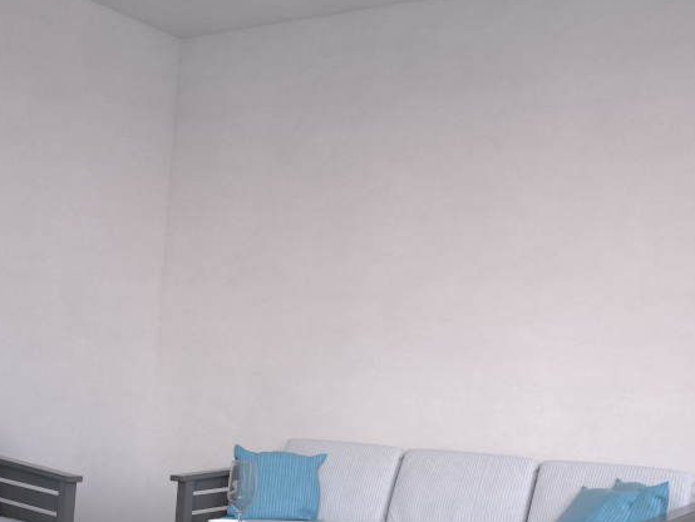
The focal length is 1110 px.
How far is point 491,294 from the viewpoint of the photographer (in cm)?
499

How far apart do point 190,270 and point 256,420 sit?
94 cm

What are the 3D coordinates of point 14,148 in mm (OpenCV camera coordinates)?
(-1564, -524, 5451)

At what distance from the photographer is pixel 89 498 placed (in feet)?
18.9

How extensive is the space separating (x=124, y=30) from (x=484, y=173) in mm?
2173

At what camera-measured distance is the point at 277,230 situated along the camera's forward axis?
5772 mm

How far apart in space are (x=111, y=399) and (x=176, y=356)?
414mm

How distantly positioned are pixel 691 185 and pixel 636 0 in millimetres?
865

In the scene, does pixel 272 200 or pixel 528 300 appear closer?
pixel 528 300

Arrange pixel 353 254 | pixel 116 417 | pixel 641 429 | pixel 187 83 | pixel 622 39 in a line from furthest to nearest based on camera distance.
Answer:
1. pixel 187 83
2. pixel 116 417
3. pixel 353 254
4. pixel 622 39
5. pixel 641 429

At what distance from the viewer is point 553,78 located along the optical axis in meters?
4.96

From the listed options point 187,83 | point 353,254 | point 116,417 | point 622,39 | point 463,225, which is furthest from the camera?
point 187,83

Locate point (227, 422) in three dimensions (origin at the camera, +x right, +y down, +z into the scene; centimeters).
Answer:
(-62, 84, 579)

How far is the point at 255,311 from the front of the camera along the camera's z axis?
228 inches

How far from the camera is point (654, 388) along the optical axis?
4.48m

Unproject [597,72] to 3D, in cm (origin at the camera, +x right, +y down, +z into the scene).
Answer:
(109, -82, 483)

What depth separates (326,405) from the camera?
17.9ft

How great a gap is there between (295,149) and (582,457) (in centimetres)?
221

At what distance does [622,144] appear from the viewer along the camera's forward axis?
472cm

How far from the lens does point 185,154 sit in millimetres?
6228

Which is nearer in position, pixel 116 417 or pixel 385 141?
pixel 385 141

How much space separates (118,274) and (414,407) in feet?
5.93

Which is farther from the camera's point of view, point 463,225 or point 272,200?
point 272,200
